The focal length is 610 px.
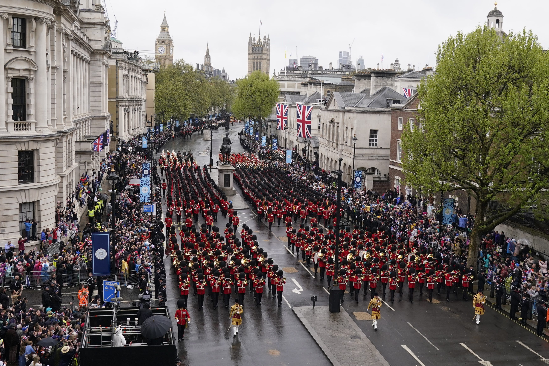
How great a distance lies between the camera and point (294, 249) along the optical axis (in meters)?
31.8

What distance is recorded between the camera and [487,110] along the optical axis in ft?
88.4

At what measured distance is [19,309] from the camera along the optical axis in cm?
1871

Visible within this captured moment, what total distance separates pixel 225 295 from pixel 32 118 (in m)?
13.7

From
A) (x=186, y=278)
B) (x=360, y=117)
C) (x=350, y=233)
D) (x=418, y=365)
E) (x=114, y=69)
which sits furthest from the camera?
(x=114, y=69)

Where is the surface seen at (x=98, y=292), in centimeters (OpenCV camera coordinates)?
(-645, 401, 2247)

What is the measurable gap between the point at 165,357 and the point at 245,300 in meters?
9.61

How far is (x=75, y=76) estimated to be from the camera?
154 feet

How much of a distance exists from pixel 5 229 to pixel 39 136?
15.2 ft

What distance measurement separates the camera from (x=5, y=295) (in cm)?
1971

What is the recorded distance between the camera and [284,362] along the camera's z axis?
18.0m

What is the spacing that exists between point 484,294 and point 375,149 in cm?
2877

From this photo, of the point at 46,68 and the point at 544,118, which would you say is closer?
the point at 544,118

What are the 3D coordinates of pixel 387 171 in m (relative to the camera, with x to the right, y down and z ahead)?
(9.74, -1.00, 52.84)

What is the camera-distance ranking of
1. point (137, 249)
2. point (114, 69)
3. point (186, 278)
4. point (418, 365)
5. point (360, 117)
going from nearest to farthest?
point (418, 365), point (186, 278), point (137, 249), point (360, 117), point (114, 69)

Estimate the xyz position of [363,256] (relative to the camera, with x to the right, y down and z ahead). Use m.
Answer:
(3.83, 3.18, 26.39)

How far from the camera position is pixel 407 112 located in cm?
4657

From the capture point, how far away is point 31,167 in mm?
29417

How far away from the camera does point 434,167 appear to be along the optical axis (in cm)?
2785

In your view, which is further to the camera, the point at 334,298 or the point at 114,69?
the point at 114,69

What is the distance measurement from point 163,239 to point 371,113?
28436mm

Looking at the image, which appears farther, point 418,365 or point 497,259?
point 497,259

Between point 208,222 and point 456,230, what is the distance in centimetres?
1373
